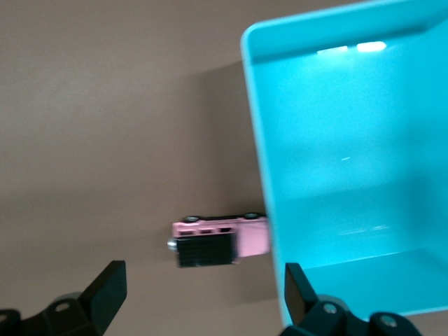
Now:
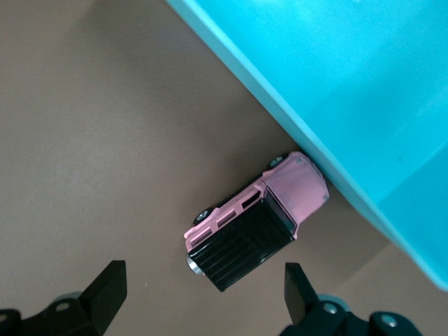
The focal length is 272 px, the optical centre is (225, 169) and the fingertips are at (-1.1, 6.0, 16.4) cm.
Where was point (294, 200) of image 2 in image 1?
[247, 243]
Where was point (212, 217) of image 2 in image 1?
[198, 224]
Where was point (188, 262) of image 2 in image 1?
[168, 240]
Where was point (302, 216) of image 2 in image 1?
[245, 254]
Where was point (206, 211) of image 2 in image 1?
[196, 217]
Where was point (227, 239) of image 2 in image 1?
[200, 243]
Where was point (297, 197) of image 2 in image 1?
[249, 242]
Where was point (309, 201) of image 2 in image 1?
[253, 248]
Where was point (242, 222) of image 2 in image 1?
[213, 239]
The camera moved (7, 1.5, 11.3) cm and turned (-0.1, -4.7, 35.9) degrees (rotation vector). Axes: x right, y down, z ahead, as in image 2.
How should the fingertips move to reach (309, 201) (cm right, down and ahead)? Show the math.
Same point in image 1: (253, 248)
Lens distortion: small
Corrected for the turn = (253, 248) rotated by (0.1, 4.7, -35.9) degrees = (316, 210)
Shift in y = 210 − 201 = 9 px, too small to triangulate
Depth ≈ 20.9 cm
Right of the camera = (x − centre x) × depth / focal length = (309 − 225) × 20.9 / 272 = 6.5 cm
Down from the camera = (y − centre y) × depth / focal length = (201 − 169) × 20.9 / 272 = 2.5 cm
From the fingertips = (right, down, depth) − fingertips = (6.5, 2.5, 20.9) − (-1.1, 6.0, 16.4) = (7.6, -3.5, 4.5) cm
Is that point where the fingertips would close? no
